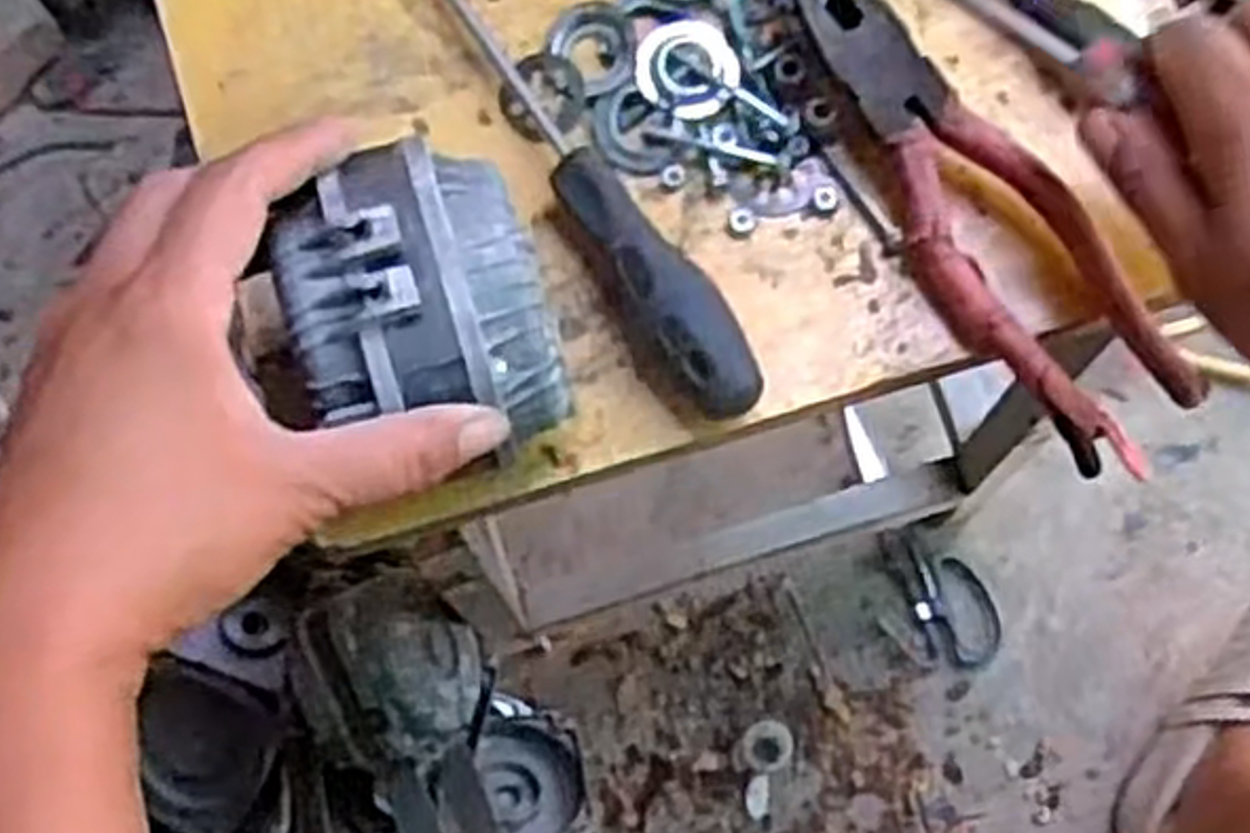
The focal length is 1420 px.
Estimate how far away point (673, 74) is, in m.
0.47
